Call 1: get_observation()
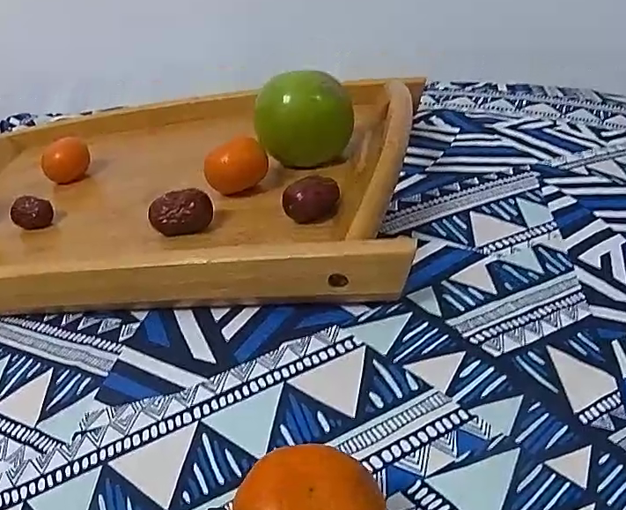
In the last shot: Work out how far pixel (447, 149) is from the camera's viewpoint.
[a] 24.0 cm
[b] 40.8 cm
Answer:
[b] 40.8 cm
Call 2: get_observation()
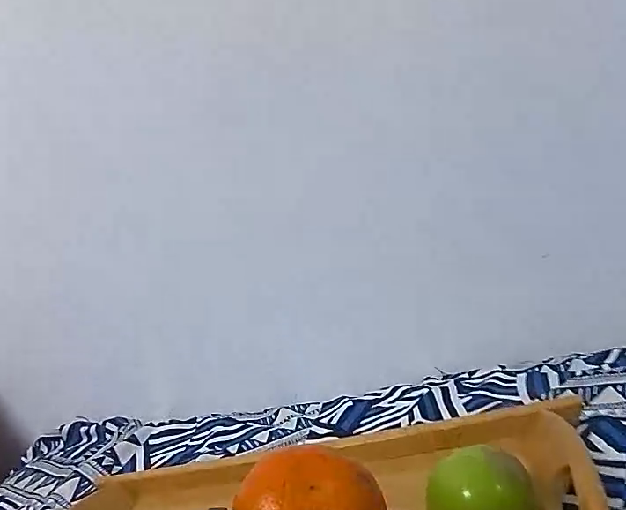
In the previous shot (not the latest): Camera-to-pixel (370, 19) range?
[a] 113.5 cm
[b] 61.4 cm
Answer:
[b] 61.4 cm
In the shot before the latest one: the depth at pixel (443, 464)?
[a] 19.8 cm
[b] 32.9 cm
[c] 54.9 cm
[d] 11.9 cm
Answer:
[a] 19.8 cm
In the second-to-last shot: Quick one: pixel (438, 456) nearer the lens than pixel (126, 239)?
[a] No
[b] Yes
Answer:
[b] Yes
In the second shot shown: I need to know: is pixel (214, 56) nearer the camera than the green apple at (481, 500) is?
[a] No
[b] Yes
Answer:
[a] No
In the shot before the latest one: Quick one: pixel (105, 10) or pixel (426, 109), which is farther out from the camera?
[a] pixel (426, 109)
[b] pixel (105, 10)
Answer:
[b] pixel (105, 10)
